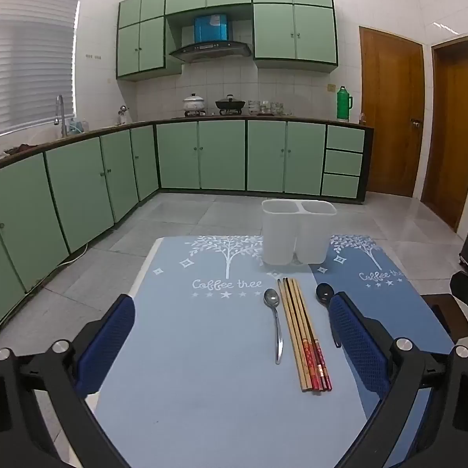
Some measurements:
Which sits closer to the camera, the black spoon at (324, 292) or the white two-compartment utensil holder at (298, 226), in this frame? The black spoon
